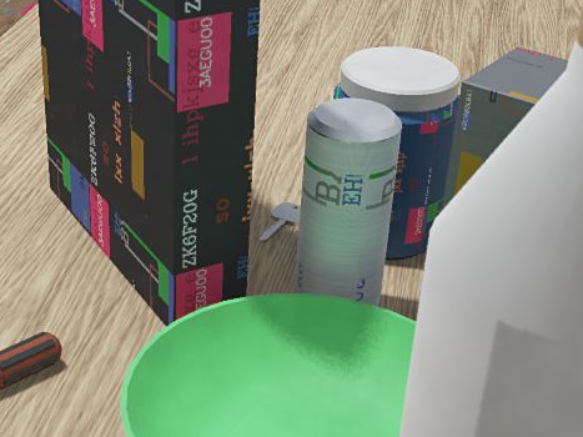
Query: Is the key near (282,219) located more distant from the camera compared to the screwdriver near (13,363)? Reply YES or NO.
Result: YES.
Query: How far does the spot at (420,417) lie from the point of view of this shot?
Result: 33.0 cm.
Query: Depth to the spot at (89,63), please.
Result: 67.8 cm.
